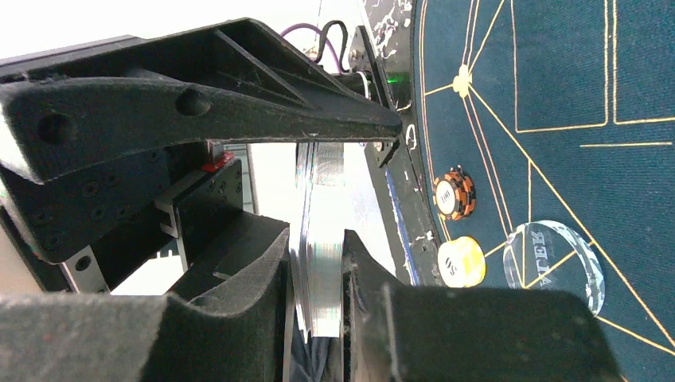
How much extra depth does the surface at (280, 25) have over the surface at (137, 69), in cm?
59.8

Find which of the surface at (388, 231) and the surface at (563, 61) lies farther from the camera.
surface at (388, 231)

Which is nearer to us in this shot, the surface at (126, 192) or the surface at (544, 65)?
surface at (126, 192)

What is the distance between the camera and the surface at (284, 307), in cm?
10.8

Find the distance between the surface at (388, 231) and the surface at (280, 25). I need it in cm.
48.9

